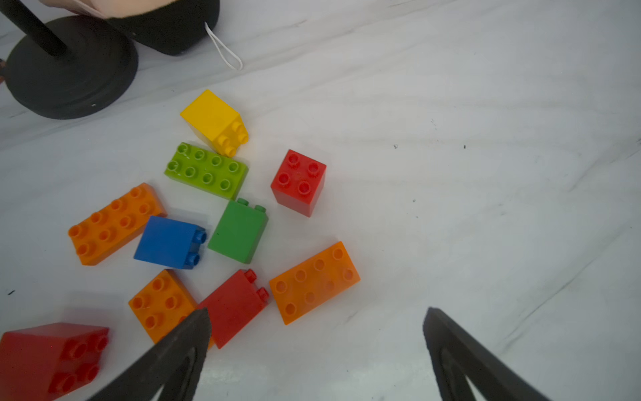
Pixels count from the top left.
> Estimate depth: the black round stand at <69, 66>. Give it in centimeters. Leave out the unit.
21.0
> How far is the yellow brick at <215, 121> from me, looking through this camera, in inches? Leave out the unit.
7.2
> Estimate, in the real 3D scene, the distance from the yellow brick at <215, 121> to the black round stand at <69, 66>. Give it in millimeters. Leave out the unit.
162
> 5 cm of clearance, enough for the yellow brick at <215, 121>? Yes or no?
yes
